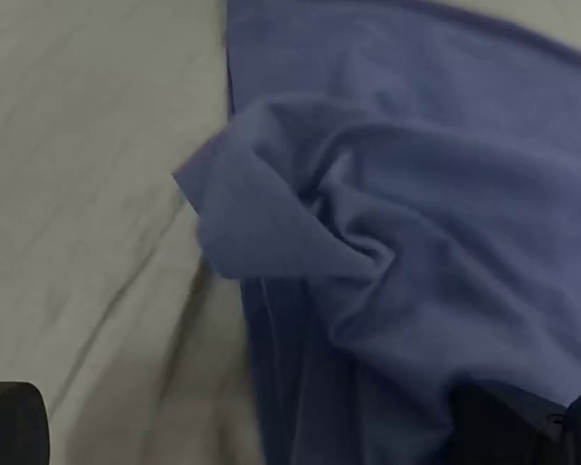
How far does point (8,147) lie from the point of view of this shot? 139 millimetres
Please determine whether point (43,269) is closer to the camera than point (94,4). yes
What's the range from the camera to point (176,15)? 196 millimetres
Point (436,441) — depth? 103 millimetres
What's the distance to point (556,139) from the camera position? 206 millimetres
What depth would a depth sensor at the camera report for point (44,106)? 152 millimetres
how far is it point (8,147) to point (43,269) 62 millimetres
